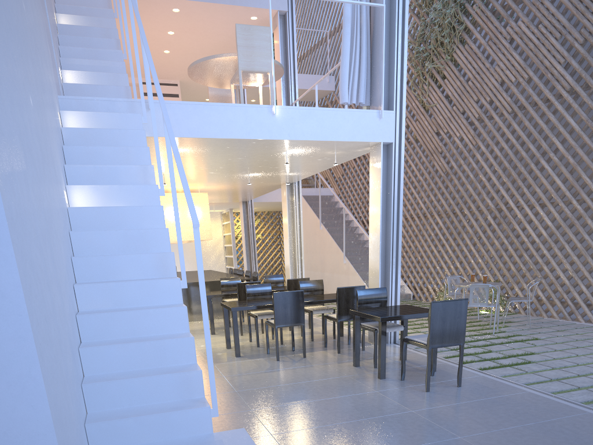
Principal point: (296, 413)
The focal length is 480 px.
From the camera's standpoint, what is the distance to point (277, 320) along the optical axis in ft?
9.37

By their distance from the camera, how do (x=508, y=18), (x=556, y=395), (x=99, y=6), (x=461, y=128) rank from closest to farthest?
(x=556, y=395) < (x=99, y=6) < (x=508, y=18) < (x=461, y=128)

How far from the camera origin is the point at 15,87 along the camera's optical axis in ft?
3.64

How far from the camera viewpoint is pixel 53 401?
3.20 feet

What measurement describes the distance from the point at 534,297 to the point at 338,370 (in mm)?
2471

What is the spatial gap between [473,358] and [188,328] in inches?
70.0

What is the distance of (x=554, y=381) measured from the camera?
90.2 inches

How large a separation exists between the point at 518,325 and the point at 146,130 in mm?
2938

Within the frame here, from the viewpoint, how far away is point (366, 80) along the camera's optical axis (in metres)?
2.82

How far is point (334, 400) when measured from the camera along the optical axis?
216cm

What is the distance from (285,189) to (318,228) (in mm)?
1674

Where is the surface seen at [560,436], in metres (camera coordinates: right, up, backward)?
(0.93, -0.08, -1.67)

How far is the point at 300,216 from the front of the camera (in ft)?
15.3

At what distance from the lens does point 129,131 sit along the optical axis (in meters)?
2.23

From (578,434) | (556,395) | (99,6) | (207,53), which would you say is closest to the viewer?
(578,434)

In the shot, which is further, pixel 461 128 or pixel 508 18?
pixel 461 128

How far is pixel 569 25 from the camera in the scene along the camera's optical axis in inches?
136

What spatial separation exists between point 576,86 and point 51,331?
4192 millimetres

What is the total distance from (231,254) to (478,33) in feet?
14.7

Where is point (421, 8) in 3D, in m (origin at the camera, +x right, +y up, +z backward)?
(1.22, 3.98, -4.68)

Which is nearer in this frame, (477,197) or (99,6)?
(99,6)

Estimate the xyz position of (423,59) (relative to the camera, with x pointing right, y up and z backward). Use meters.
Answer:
(1.29, 3.61, -4.85)

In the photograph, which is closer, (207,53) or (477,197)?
(477,197)
